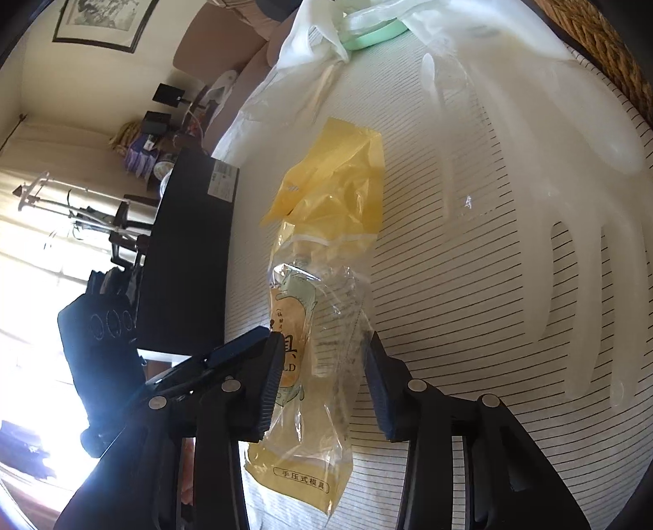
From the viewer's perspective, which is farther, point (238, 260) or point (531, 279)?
point (238, 260)

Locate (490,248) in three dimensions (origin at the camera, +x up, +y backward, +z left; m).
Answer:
(0.008, -0.104, -0.079)

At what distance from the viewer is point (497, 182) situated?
4.12 inches

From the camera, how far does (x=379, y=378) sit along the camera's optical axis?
85mm

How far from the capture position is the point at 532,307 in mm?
82

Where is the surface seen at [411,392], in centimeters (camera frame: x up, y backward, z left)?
(-4.2, -7.3, -2.8)

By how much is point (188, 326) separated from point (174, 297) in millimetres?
42

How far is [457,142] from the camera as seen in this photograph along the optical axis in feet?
0.412

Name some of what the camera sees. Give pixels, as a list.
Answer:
- translucent glove (552, 203)

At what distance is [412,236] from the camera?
0.140 metres

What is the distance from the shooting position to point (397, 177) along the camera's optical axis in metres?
0.156

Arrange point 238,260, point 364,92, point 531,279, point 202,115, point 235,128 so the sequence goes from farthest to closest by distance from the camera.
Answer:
1. point 202,115
2. point 235,128
3. point 238,260
4. point 364,92
5. point 531,279

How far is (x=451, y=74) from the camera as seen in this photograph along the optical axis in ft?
0.434

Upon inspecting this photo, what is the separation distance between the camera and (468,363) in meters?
0.099

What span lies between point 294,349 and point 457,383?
8.4 centimetres

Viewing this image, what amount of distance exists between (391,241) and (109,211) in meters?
1.809

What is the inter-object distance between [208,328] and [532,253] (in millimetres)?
342

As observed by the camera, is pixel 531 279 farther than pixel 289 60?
No
